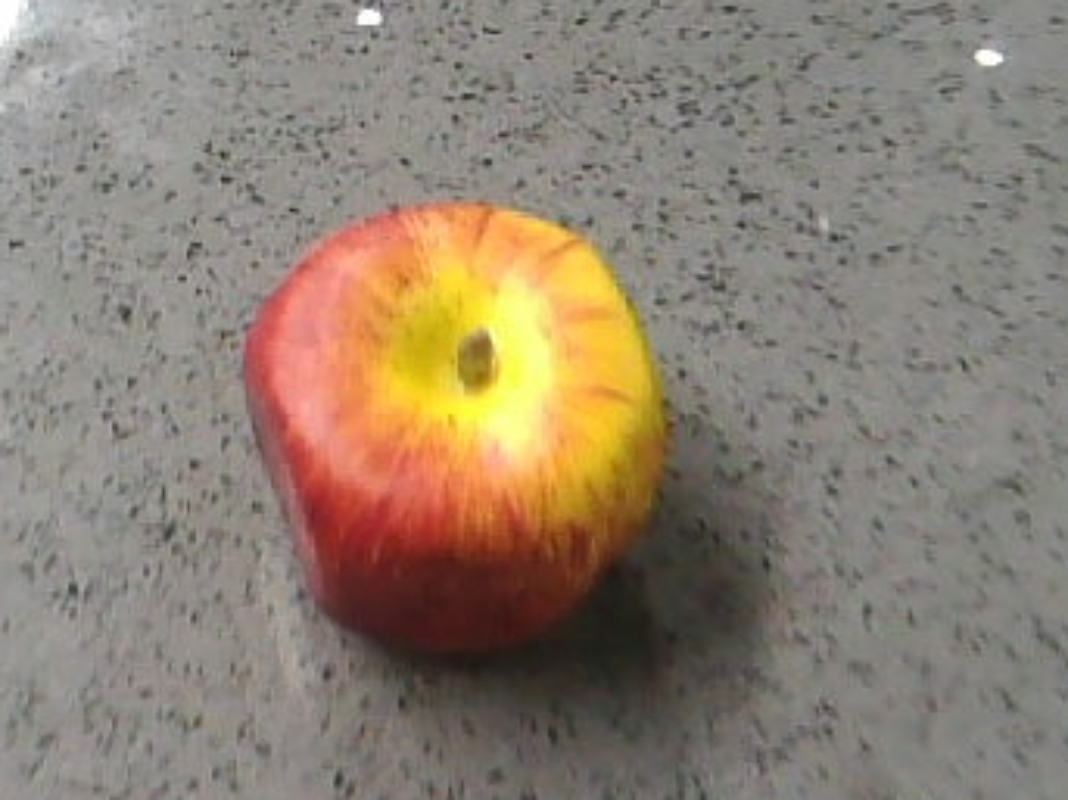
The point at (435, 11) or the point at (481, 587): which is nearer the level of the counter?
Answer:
the point at (435, 11)
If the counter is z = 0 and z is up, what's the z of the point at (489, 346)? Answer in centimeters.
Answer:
about 6.3 cm
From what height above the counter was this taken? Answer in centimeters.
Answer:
about 27.3 cm
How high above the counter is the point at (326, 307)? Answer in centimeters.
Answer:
about 6.3 cm
